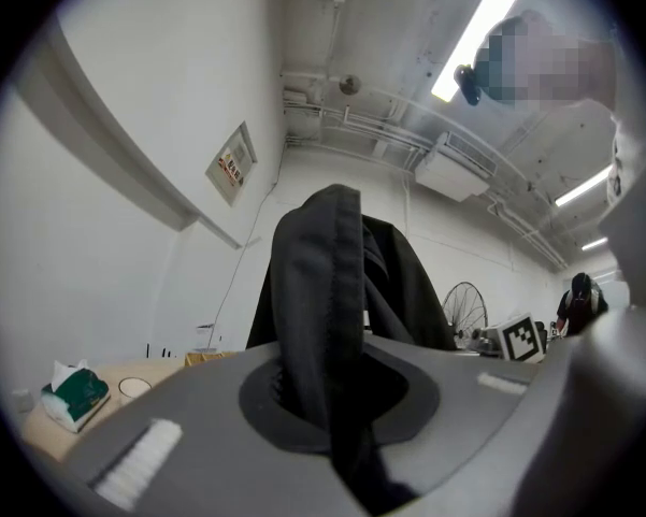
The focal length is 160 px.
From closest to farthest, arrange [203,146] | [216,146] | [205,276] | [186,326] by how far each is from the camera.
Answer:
[203,146], [216,146], [186,326], [205,276]

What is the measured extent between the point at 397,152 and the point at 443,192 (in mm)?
919

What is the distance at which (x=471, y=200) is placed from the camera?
7.203ft

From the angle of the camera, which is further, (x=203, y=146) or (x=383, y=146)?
(x=383, y=146)

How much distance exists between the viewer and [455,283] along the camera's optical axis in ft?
6.084

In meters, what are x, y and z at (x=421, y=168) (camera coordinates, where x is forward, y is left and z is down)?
(1.805, -1.340, -1.224)

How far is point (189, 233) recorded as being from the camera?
2.904 ft

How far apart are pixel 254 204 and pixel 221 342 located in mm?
1417

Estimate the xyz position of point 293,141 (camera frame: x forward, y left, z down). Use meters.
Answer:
(1.896, 0.405, -1.600)

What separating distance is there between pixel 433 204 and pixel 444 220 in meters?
0.292

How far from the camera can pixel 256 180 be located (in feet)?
4.818

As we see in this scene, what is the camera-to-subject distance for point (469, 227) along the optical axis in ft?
6.781

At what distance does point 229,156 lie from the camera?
1.002 metres

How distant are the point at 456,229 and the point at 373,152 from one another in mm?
1715

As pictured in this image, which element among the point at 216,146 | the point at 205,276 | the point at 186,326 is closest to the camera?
the point at 216,146

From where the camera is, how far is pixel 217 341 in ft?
4.148

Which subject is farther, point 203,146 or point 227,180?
point 227,180

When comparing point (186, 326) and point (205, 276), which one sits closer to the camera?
point (186, 326)

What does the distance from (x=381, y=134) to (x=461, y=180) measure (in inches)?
48.63

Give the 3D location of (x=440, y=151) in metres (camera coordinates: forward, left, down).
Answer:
(1.417, -1.371, -1.258)

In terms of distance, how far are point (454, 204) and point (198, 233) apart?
3297 mm

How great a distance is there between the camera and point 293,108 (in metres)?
1.443

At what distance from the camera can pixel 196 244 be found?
957 millimetres
